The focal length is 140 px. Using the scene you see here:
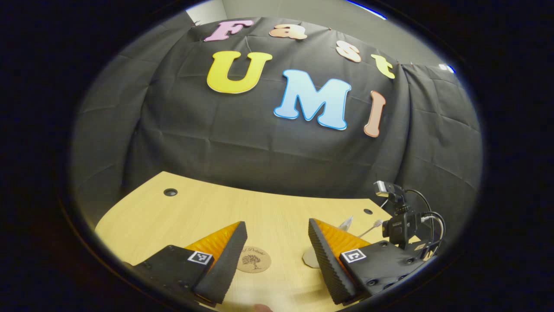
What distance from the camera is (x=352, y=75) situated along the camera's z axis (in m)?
0.66

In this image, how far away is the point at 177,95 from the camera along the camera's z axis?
1.954 feet

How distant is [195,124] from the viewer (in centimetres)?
66.0

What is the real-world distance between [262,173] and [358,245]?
704 millimetres

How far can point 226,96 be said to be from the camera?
65.5 cm

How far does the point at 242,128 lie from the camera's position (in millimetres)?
705

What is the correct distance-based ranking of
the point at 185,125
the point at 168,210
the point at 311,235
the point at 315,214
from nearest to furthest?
the point at 311,235
the point at 168,210
the point at 315,214
the point at 185,125

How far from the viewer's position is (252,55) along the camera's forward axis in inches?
23.61

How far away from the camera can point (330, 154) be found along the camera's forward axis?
2.526 ft

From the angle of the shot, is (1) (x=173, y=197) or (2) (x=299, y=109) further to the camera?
(2) (x=299, y=109)

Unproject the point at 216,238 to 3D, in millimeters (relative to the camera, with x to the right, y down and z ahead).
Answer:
(-54, 79, 95)

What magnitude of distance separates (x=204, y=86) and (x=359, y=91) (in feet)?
3.18

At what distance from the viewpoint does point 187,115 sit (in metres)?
0.64

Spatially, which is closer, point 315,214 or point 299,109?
point 315,214

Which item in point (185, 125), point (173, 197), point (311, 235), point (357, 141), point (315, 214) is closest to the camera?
point (311, 235)

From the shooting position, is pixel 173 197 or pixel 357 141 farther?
pixel 357 141

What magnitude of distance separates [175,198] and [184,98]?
25.04 inches

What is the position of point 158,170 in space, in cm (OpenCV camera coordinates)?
(-79.2, 8.4, 67.5)

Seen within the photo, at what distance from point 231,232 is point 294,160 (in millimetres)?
671

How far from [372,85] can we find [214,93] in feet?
3.48

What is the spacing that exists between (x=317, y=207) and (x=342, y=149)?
415mm

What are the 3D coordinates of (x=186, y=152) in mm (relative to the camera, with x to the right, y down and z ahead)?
(-524, -44, 684)

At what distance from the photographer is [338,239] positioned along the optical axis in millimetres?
90
